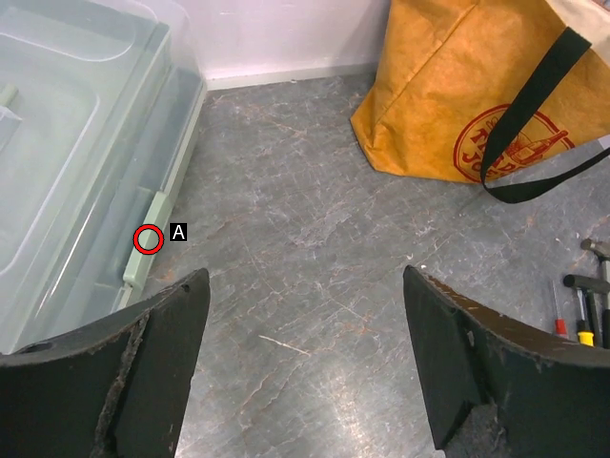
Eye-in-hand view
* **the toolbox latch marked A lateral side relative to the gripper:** left
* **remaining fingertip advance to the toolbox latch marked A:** 13.0 cm
